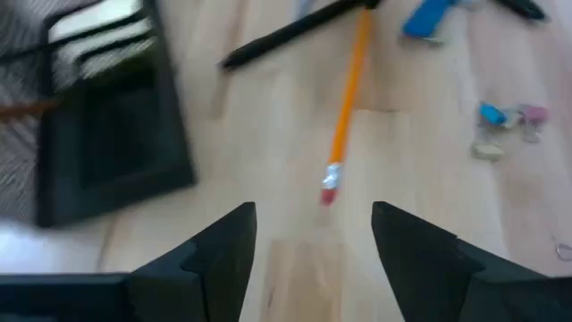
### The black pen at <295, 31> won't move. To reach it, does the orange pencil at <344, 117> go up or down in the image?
up

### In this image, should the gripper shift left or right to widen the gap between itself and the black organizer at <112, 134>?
right

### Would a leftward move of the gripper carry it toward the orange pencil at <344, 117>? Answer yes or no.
No.

